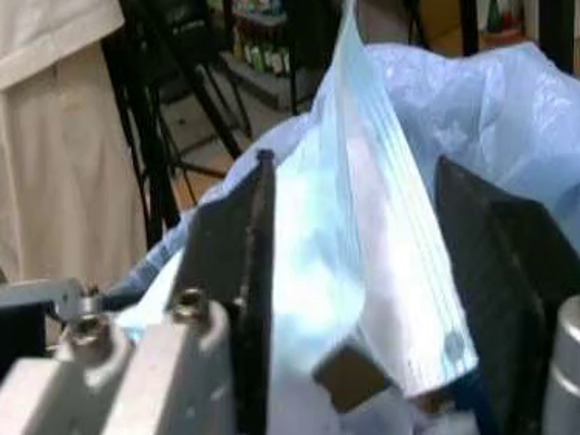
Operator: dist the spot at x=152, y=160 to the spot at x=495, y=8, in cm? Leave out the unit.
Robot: 221.5
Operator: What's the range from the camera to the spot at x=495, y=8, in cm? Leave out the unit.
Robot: 252.5
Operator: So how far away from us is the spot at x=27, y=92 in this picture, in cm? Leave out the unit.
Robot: 67.8
